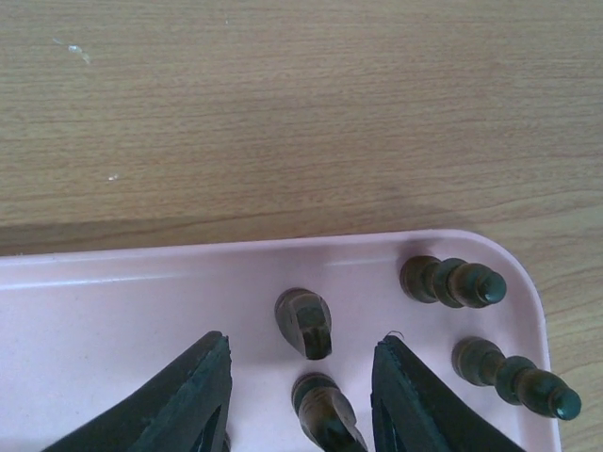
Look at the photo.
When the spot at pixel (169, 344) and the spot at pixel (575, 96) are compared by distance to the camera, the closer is the spot at pixel (169, 344).
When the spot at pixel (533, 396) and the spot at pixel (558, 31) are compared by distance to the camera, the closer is the spot at pixel (533, 396).
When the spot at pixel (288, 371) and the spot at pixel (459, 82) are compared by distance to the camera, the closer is the spot at pixel (288, 371).
